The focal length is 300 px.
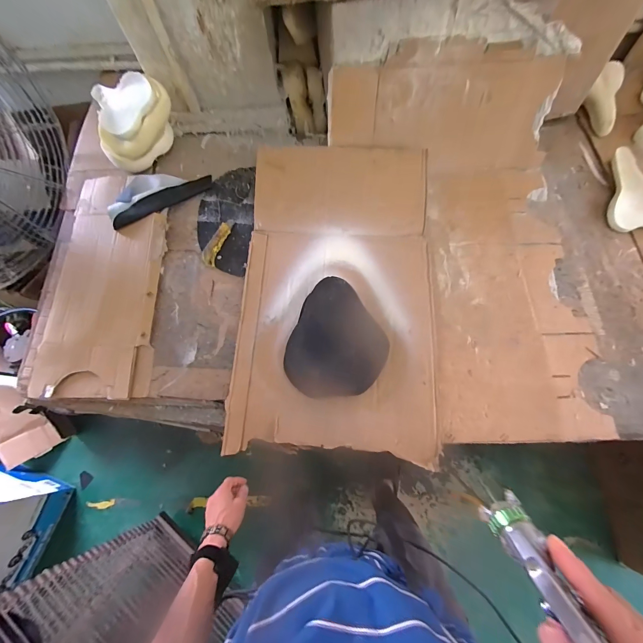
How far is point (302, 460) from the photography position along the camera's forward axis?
1.431m

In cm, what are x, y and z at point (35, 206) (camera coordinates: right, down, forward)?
(-83.6, -33.7, 86.7)

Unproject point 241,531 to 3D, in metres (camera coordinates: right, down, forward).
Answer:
(-0.358, 0.934, 1.323)

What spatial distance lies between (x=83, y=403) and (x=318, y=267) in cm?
68.2

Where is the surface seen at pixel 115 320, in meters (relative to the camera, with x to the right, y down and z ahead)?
(-0.503, -0.001, 0.724)

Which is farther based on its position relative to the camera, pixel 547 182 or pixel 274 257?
pixel 547 182

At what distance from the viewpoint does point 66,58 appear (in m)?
1.010

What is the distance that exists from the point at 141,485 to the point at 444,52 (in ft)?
6.353

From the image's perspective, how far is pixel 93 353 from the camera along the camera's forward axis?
70.8cm

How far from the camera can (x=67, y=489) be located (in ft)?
4.525

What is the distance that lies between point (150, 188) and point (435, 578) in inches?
42.37

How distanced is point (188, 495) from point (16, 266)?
111.4cm

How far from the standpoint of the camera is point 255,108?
87.3 cm

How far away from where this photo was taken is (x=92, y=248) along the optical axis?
781 millimetres

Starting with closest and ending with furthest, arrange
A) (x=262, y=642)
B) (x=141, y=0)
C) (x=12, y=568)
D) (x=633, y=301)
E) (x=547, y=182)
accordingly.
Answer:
1. (x=262, y=642)
2. (x=141, y=0)
3. (x=633, y=301)
4. (x=547, y=182)
5. (x=12, y=568)

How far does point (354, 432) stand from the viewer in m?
0.665

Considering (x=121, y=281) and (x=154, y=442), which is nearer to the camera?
(x=121, y=281)

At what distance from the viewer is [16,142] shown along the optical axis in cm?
80.5

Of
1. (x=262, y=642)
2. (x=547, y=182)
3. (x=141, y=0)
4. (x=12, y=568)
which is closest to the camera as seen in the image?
(x=262, y=642)

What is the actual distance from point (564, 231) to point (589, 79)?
490 mm

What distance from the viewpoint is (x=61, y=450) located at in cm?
147.7

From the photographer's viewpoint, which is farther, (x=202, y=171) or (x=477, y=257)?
(x=202, y=171)

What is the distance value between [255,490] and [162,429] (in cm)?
53.4
